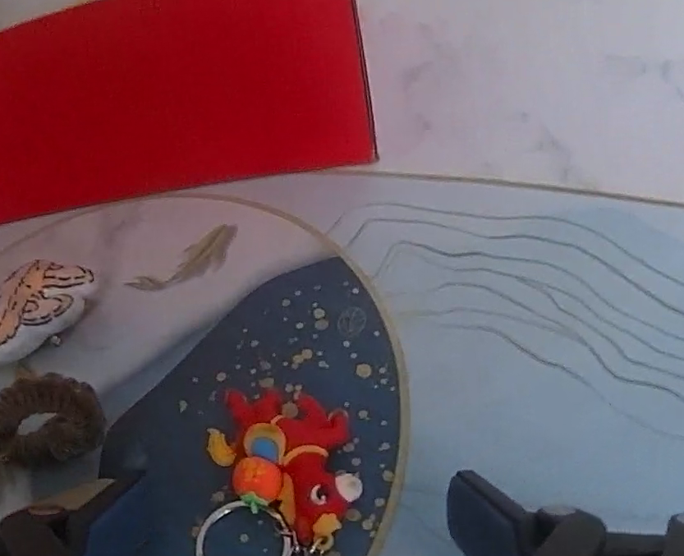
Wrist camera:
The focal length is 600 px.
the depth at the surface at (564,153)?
It's roughly 27.6 centimeters from the lens.

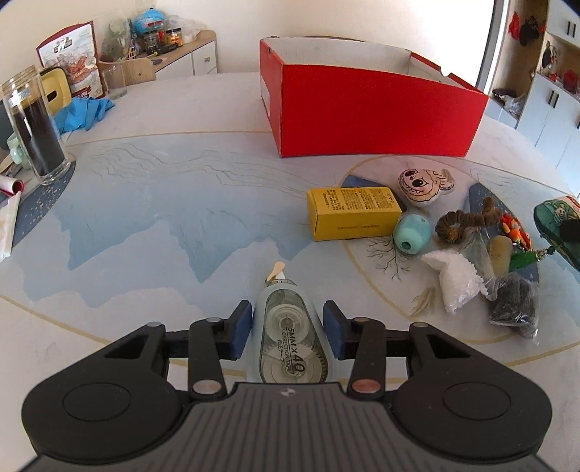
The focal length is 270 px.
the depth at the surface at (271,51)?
It's roughly 26.3 centimeters from the lens.

